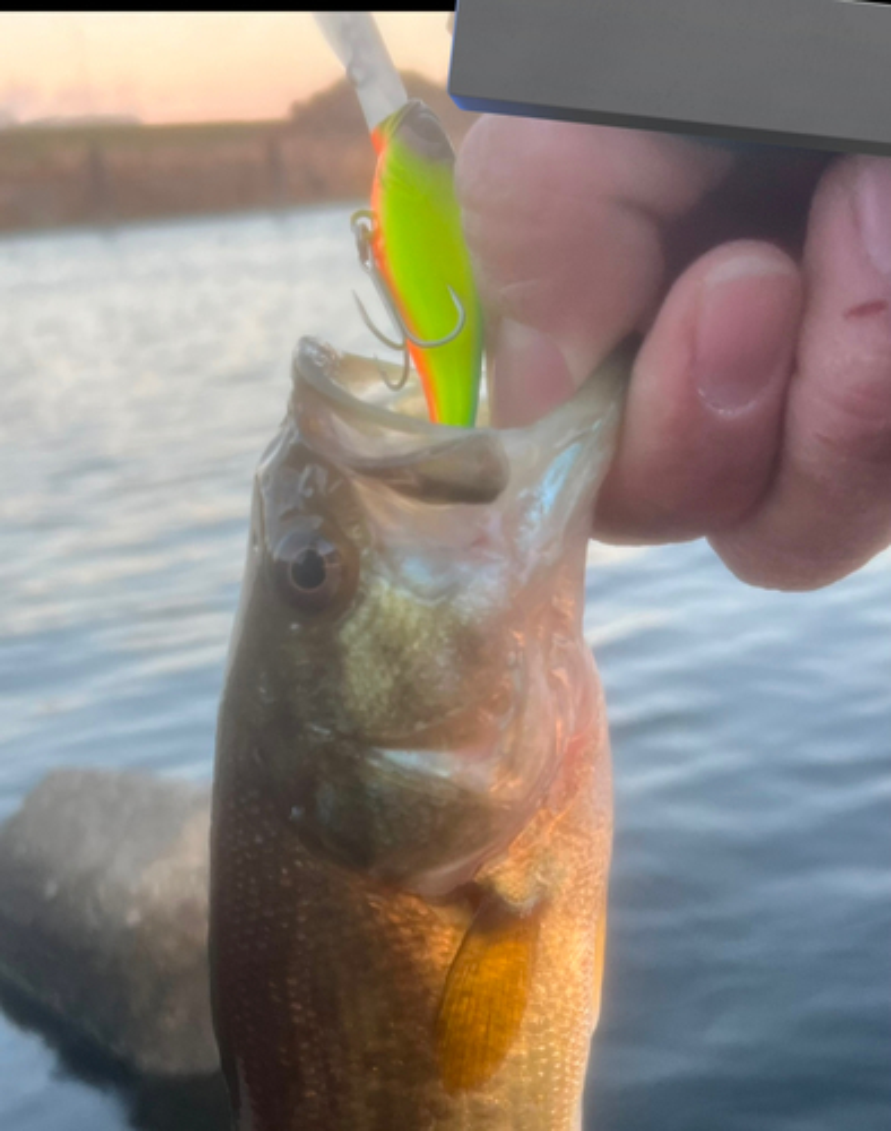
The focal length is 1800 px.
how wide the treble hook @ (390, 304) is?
1.4 cm.
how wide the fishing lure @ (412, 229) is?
1.5 cm.
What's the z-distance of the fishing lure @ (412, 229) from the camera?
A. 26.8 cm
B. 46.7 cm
A.
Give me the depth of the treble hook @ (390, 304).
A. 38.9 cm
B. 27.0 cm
B.
